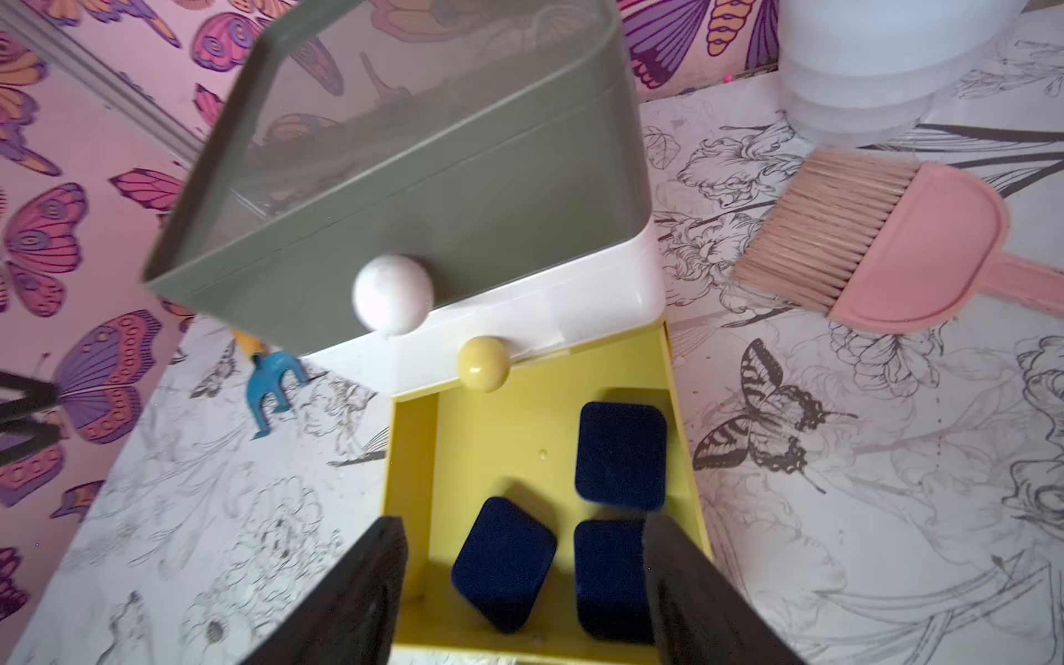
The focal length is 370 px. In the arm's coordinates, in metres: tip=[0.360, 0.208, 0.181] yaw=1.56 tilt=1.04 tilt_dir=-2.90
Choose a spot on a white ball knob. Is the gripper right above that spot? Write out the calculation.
White ball knob: pixel (393, 292)
Spot straight below the gripper: (625, 551)
Offset right in the image ≈ -0.045 m
Offset up in the image ≈ 0.073 m
Image right, in the arm's axes = (cos(yaw), sin(yaw)) = (cos(1.56), sin(1.56)) = (0.011, 1.000)
Image up, in the arm's axes = (-sin(yaw), cos(yaw)) = (-1.000, 0.011)
Move = offset right * image right + offset up * image up = -0.045 * (0.011, 1.000) + 0.073 * (-1.000, 0.011) = (-0.073, -0.044) m
Target = tip + move = (0.360, 0.208) + (-0.073, -0.044) = (0.287, 0.164) m
Length of the move = sqrt((-0.073)^2 + (-0.044)^2) = 0.085 m
Lined up (within 0.02 m)? 0.085 >= 0.02, so no
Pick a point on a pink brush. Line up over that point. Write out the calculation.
Pink brush: pixel (899, 248)
Spot straight below the gripper: (625, 551)
Offset right in the image ≈ 0.187 m
Offset up in the image ≈ 0.155 m
Image right, in the arm's axes = (cos(yaw), sin(yaw)) = (cos(1.56), sin(1.56)) = (0.011, 1.000)
Image up, in the arm's axes = (-sin(yaw), cos(yaw)) = (-1.000, 0.011)
Move = offset right * image right + offset up * image up = 0.187 * (0.011, 1.000) + 0.155 * (-1.000, 0.011) = (-0.153, 0.189) m
Target = tip + move = (0.360, 0.208) + (-0.153, 0.189) = (0.207, 0.397) m
Length of the move = sqrt((-0.153)^2 + 0.189^2) = 0.243 m
Lined up before moving (within 0.02 m)? 0.243 >= 0.02, so no
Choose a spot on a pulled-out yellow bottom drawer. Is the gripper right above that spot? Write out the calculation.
Pulled-out yellow bottom drawer: pixel (495, 443)
Spot straight below the gripper: (625, 551)
Offset right in the image ≈ -0.097 m
Offset up in the image ≈ 0.070 m
Image right, in the arm's axes = (cos(yaw), sin(yaw)) = (cos(1.56), sin(1.56)) = (0.011, 1.000)
Image up, in the arm's axes = (-sin(yaw), cos(yaw)) = (-1.000, 0.011)
Move = offset right * image right + offset up * image up = -0.097 * (0.011, 1.000) + 0.070 * (-1.000, 0.011) = (-0.071, -0.096) m
Target = tip + move = (0.360, 0.208) + (-0.071, -0.096) = (0.289, 0.112) m
Length of the move = sqrt((-0.071)^2 + (-0.096)^2) = 0.119 m
Lined up (within 0.02 m)? 0.119 >= 0.02, so no
